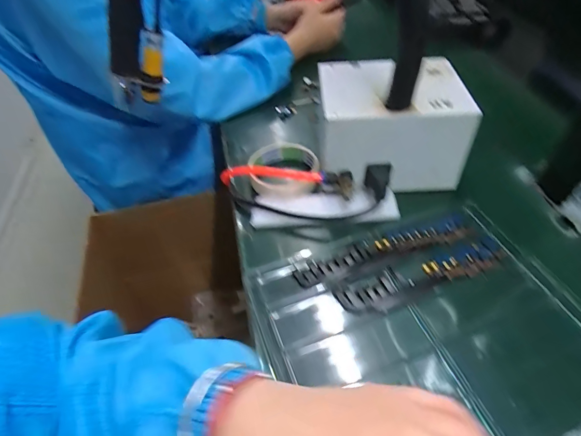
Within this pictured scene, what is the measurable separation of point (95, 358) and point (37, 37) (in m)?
0.50

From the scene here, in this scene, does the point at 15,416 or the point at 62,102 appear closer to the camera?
the point at 15,416

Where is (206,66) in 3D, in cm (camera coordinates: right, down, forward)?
(-11.9, -21.6, 53.1)

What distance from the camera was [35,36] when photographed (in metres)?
0.52

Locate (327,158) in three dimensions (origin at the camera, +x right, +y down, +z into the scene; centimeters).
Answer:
(4.1, -6.6, 41.6)

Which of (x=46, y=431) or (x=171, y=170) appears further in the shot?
(x=171, y=170)

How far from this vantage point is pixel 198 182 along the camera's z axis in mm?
727

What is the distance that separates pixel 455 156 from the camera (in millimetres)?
396

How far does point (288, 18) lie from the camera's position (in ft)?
2.13

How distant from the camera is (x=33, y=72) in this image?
0.56 metres

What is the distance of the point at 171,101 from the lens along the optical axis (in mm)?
526

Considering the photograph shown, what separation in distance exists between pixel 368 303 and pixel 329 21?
505 millimetres

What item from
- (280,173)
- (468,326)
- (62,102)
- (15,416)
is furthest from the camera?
(62,102)

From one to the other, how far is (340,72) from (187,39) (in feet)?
1.48

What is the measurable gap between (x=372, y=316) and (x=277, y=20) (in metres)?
0.54

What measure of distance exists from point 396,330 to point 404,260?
7.4 centimetres

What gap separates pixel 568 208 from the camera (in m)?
0.38

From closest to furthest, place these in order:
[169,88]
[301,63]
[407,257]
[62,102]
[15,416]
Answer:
[15,416] < [407,257] < [169,88] < [62,102] < [301,63]

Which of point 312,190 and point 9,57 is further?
point 9,57

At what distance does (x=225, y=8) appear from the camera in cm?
65.6

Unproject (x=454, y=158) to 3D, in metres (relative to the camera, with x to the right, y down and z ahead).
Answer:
(0.176, -0.064, 0.398)

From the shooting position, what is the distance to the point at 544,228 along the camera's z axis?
40.1 centimetres

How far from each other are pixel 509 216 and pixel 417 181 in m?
0.10
